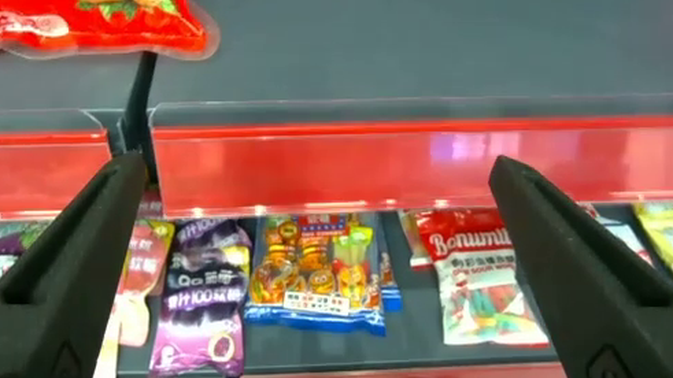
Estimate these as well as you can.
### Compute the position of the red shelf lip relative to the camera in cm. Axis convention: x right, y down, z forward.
(26.9, 20.4, 47.9)

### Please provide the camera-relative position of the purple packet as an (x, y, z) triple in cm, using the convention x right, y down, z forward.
(-9.4, 16.5, 47.5)

